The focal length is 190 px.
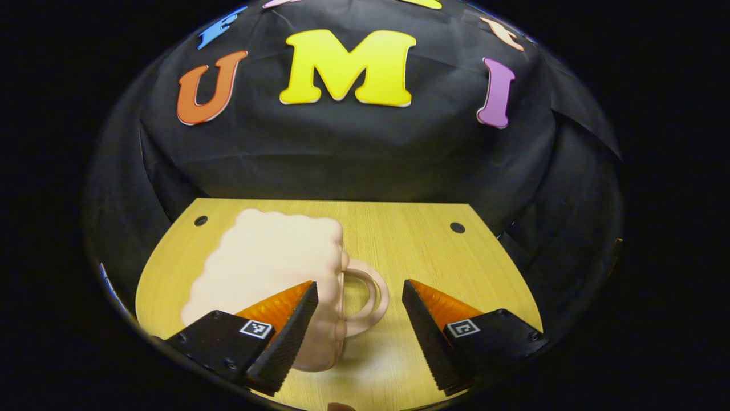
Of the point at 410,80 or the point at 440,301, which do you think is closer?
the point at 440,301

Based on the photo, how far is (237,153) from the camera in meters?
0.44

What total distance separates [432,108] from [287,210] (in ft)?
1.85

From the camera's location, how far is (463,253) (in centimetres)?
45.2

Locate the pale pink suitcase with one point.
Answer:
[268,268]

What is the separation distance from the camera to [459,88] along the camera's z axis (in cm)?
36.1

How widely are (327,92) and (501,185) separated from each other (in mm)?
717

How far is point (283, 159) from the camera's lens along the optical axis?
1.601 feet

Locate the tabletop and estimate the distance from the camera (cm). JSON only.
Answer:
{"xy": [422, 251], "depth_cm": 45.4}

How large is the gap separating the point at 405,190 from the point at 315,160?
308mm

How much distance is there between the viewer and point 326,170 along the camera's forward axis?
0.53 m

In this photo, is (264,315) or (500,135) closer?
(264,315)

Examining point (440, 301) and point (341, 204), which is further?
point (341, 204)

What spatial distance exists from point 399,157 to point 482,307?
52.1 cm

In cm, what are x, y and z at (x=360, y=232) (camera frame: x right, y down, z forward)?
(-1.1, 7.4, 50.1)

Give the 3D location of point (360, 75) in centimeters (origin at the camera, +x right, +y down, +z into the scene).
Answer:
(-0.9, -38.2, 34.5)

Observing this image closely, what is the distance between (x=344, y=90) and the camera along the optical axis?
0.37 meters

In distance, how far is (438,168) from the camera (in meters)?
0.54

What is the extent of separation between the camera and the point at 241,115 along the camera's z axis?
1.197 feet
